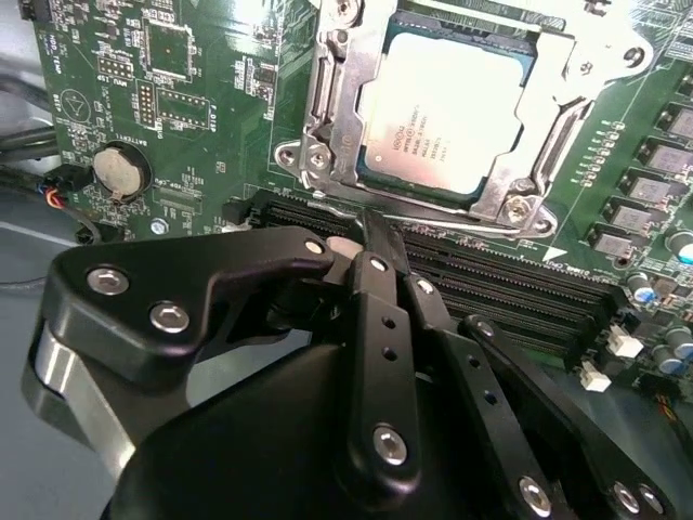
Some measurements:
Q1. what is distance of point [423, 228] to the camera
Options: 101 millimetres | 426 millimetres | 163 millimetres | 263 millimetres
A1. 163 millimetres

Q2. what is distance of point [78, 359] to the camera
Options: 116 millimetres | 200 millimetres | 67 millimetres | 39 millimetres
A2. 67 millimetres

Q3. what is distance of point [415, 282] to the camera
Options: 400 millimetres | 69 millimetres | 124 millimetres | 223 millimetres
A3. 124 millimetres

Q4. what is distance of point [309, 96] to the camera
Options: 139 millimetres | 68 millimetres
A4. 139 millimetres

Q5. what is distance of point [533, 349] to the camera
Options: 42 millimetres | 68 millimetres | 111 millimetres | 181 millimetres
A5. 181 millimetres

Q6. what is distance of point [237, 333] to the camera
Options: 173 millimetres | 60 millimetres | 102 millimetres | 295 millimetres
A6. 102 millimetres

